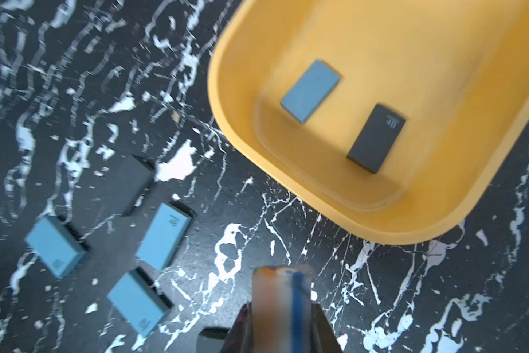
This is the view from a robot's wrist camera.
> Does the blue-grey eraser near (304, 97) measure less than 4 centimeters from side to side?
yes
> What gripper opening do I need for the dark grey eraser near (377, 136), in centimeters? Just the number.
2.5
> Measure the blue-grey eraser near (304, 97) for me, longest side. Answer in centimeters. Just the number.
4.6
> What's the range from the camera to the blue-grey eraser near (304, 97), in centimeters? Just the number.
19.2
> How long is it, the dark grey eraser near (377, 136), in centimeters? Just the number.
4.5
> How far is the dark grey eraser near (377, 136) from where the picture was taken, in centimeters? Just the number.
18.4
